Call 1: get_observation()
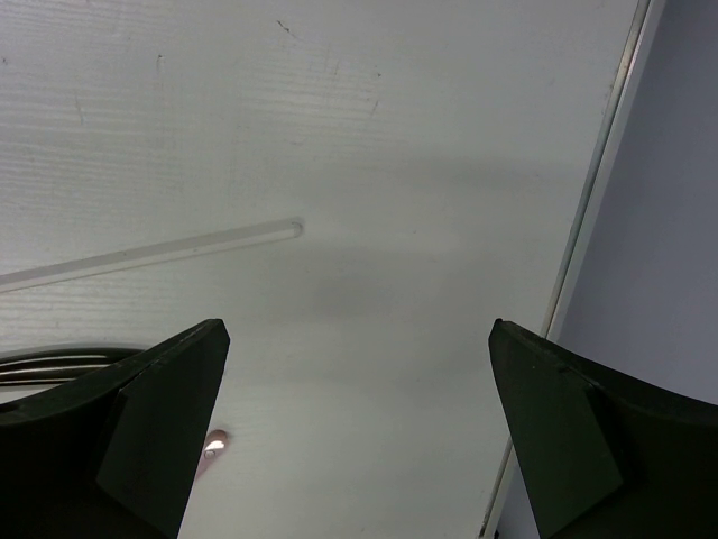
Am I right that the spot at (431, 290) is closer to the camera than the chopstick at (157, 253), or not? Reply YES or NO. NO
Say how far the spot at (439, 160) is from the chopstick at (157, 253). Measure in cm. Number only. 14.6
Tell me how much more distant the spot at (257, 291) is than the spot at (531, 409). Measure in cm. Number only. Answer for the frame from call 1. 11.6
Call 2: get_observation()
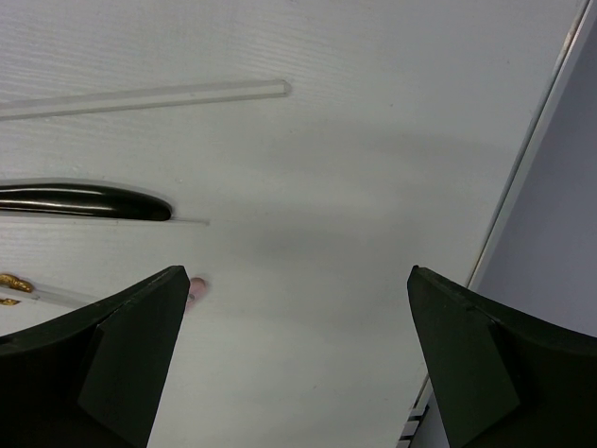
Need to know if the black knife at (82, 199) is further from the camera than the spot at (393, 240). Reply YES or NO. NO
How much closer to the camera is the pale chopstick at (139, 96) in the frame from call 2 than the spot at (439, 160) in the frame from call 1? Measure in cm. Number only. 4.2
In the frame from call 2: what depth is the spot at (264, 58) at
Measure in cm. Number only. 19.1
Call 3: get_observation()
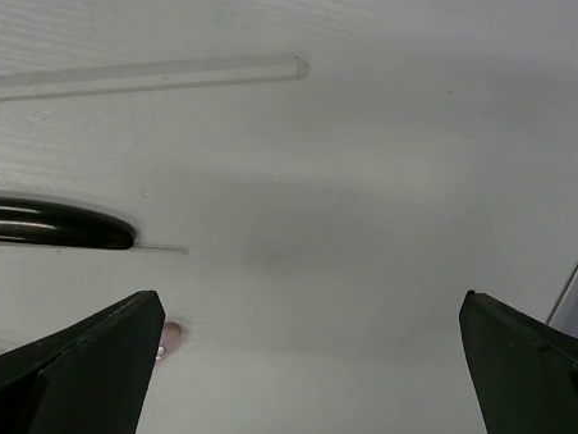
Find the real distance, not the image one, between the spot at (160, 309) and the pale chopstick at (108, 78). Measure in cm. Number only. 8.5
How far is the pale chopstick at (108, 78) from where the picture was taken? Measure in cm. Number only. 18.0
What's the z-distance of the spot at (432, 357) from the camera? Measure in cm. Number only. 27.2
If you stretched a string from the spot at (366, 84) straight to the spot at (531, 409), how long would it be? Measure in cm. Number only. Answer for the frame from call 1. 15.7
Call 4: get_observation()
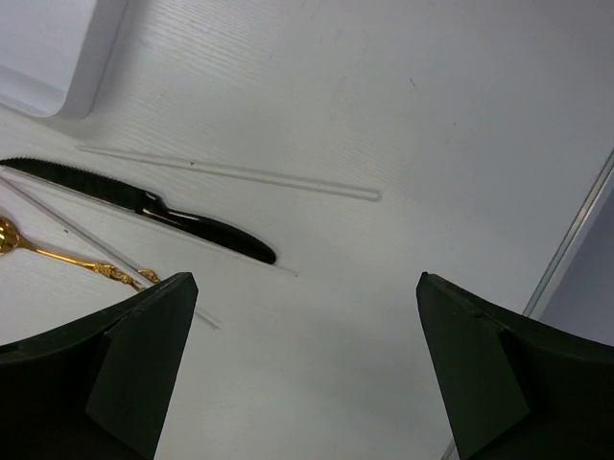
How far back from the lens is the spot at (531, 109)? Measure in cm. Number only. 29.6
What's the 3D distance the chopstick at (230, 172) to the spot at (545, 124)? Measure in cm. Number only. 25.2
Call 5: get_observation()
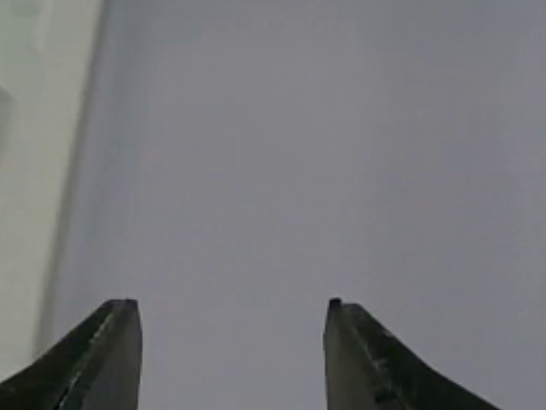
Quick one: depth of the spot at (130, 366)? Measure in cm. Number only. 13.7
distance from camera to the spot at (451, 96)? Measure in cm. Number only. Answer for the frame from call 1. 21.6
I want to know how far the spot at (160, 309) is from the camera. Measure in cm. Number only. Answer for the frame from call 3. 15.3
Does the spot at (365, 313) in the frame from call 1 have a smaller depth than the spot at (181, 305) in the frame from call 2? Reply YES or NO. NO
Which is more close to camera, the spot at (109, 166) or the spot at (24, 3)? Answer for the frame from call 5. spot at (24, 3)
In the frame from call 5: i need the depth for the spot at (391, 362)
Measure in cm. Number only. 11.0
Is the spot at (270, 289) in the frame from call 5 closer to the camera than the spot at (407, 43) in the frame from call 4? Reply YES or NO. NO
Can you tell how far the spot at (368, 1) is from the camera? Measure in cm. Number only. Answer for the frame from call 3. 18.2
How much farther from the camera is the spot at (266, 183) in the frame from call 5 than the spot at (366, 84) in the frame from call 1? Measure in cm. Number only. 34.8
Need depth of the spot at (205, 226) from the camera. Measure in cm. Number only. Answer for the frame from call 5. 55.7
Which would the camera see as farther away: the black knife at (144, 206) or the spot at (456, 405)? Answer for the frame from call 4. black knife at (144, 206)
